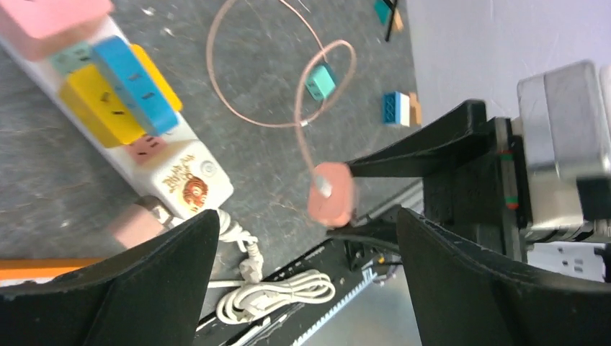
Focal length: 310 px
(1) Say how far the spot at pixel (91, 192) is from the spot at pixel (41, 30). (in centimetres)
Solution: About 14.9 centimetres, straight-line.
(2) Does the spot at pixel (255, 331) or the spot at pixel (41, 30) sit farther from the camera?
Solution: Farther: the spot at pixel (255, 331)
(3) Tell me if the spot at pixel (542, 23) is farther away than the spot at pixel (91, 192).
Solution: yes
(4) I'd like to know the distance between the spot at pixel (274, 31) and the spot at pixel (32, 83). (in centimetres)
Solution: They're about 29.0 centimetres apart.
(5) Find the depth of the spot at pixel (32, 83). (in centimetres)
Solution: Close to 26.3 centimetres.
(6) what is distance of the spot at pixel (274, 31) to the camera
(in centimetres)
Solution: 44.6 centimetres.
